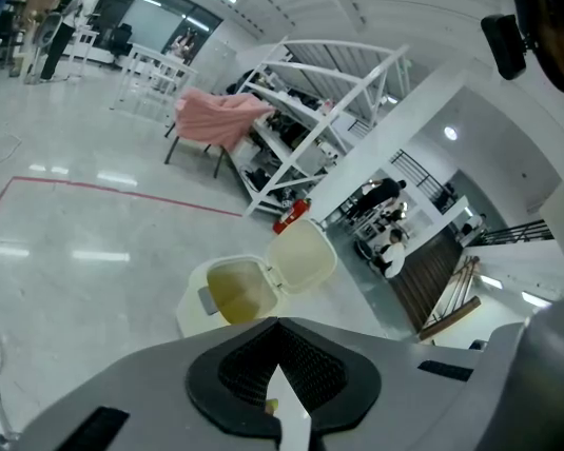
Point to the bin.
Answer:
(196, 300)

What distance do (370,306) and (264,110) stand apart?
1925mm

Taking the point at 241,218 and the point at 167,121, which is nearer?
the point at 241,218

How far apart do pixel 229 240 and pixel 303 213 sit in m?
0.746

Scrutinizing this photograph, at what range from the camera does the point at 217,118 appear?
108.6 cm

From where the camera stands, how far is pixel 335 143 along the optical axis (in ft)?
4.964

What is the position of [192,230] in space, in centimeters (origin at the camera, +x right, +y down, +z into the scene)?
(-53.4, 2.1, 87.2)

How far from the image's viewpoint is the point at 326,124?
104.8 cm

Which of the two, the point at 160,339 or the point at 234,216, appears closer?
the point at 160,339

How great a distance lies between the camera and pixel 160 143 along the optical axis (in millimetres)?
1222

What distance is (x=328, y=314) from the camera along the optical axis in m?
1.190

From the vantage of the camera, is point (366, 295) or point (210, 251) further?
point (366, 295)

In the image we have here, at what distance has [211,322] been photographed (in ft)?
0.938

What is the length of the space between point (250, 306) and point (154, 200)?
837mm

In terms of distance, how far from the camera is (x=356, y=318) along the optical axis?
121.8 centimetres

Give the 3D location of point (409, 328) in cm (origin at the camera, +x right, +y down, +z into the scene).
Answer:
(200.9, 153.3, 181.4)

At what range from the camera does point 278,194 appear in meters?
1.708

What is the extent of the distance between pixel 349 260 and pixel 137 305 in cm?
172.1
